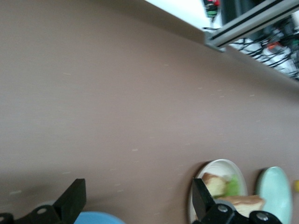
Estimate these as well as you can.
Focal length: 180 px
the sandwich at (x=220, y=186) camera depth = 39.2 cm.
point (x=122, y=80) camera depth = 33.2 cm.
point (x=237, y=25) camera depth = 43.3 cm.
